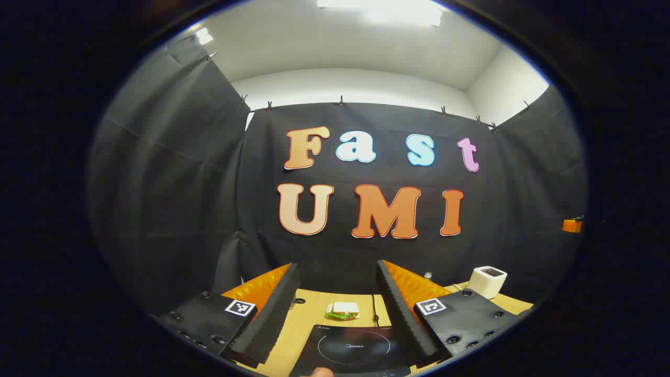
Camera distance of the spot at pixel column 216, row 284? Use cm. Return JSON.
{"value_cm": 52.2}
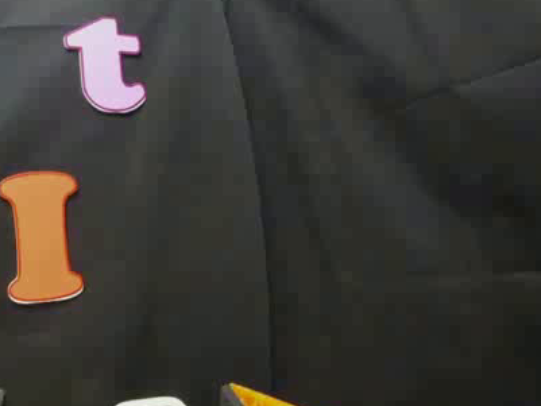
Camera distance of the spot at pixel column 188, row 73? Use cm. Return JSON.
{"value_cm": 100.0}
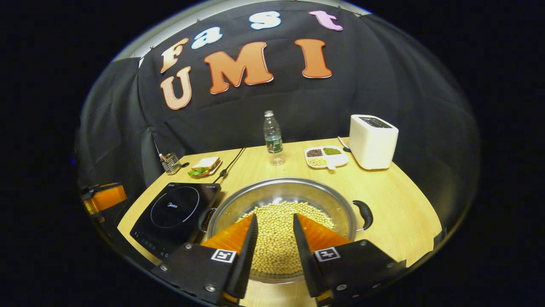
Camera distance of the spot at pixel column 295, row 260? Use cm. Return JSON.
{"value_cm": 17.5}
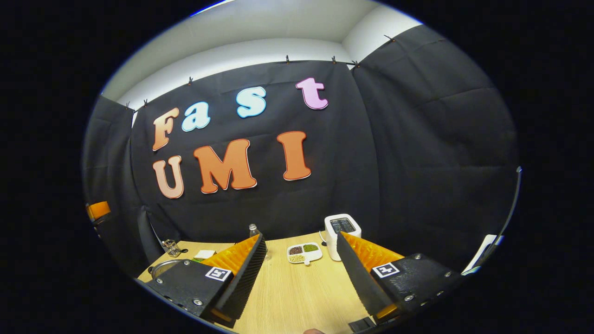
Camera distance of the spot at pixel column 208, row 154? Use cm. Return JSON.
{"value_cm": 70.0}
